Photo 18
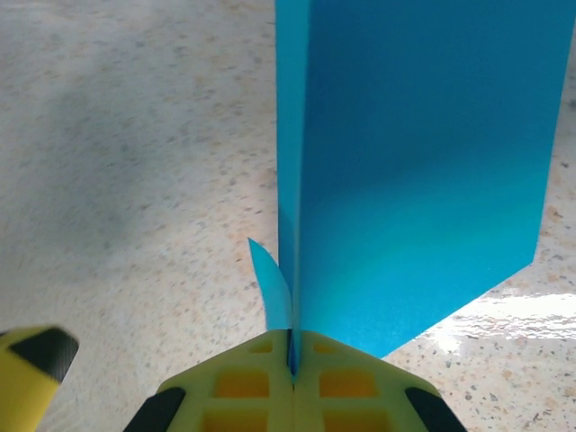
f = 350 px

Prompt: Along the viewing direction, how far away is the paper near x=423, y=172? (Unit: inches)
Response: 4.7 in

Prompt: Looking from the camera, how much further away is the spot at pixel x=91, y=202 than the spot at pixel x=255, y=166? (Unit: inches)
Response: 3.4 in

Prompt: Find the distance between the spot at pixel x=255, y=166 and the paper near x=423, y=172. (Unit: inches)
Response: 3.2 in

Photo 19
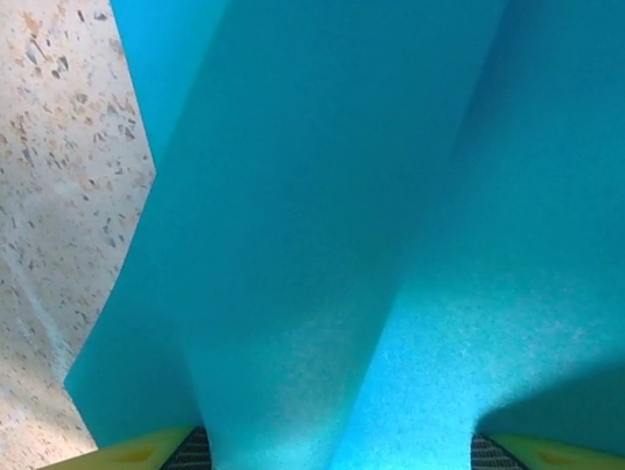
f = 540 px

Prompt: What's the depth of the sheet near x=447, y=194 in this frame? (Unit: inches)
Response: 2.7 in

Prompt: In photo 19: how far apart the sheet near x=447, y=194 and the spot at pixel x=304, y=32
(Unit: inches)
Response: 1.1 in

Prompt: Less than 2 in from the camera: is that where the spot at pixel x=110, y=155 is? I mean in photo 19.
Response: no

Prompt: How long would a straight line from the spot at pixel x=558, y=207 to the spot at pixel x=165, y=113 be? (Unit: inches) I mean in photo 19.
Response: 2.6 in

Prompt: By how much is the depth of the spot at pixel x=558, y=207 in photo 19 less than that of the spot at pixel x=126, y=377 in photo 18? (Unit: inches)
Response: 9.9 in

